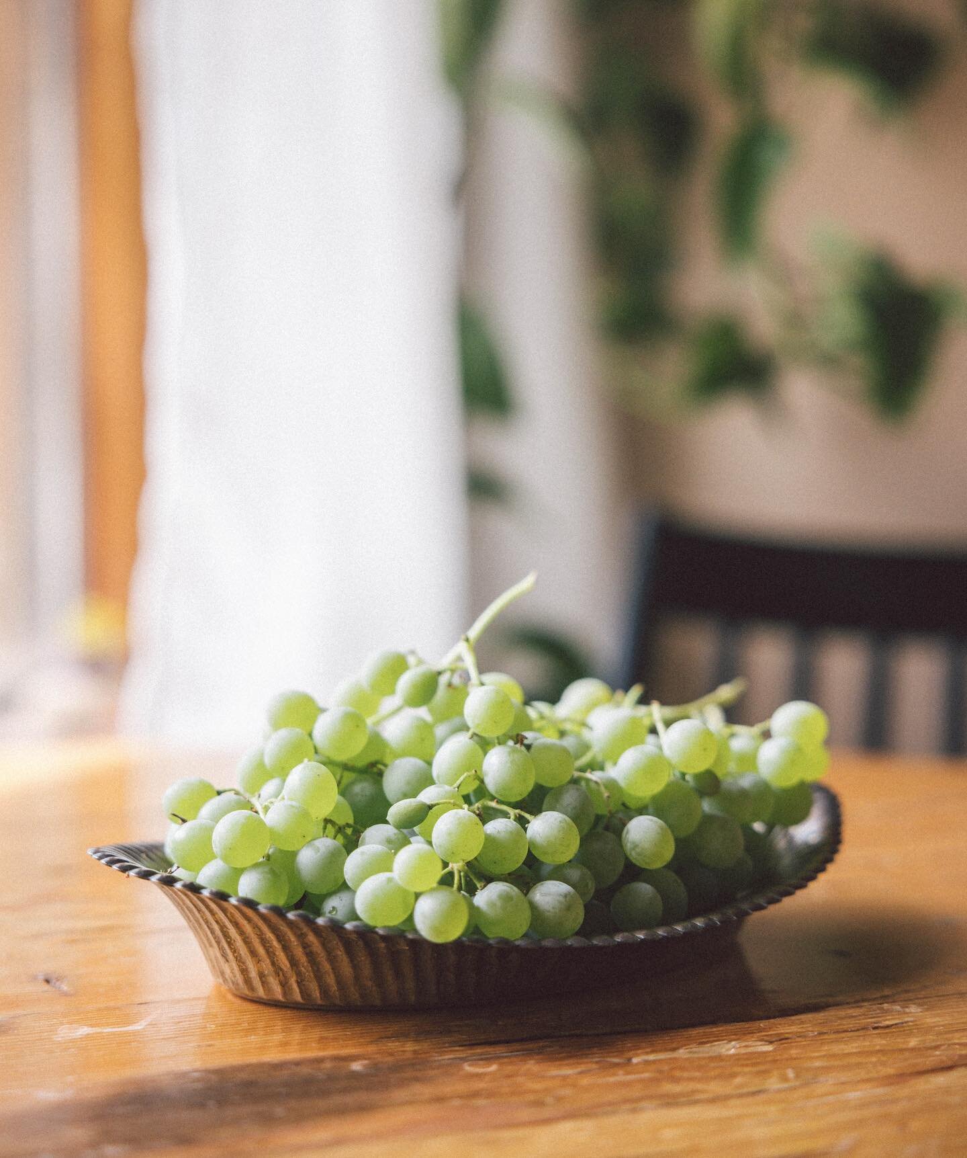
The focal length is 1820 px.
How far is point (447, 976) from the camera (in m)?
0.589
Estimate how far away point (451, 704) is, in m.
0.642
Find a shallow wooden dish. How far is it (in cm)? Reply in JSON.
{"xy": [459, 965], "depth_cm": 58.3}
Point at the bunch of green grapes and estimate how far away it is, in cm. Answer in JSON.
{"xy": [496, 802], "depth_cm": 61.0}
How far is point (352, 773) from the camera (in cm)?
62.7
